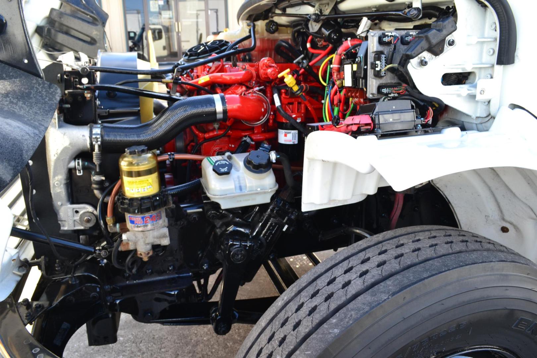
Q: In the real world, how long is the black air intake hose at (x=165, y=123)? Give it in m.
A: 0.47
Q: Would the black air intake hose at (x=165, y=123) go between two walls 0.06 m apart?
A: No.
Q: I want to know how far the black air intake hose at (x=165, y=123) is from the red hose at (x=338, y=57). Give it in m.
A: 0.69
